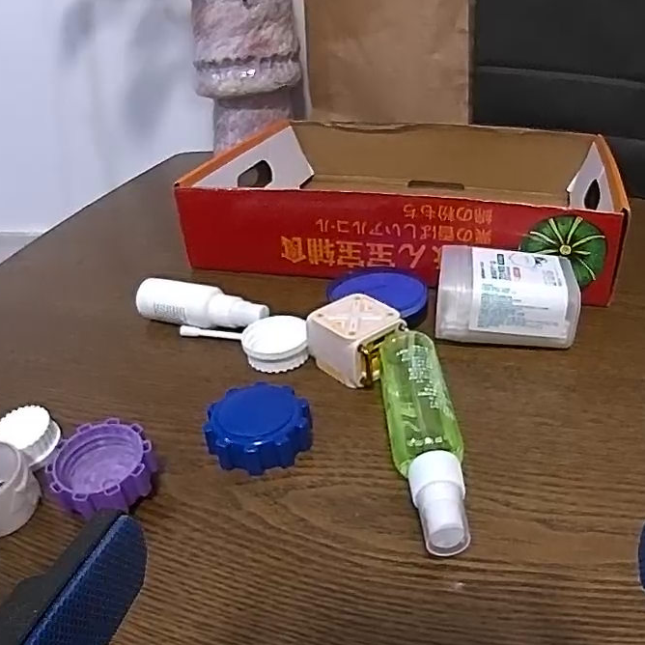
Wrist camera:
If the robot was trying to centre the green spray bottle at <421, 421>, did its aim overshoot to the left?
yes

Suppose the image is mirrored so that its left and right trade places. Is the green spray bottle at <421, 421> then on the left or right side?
left

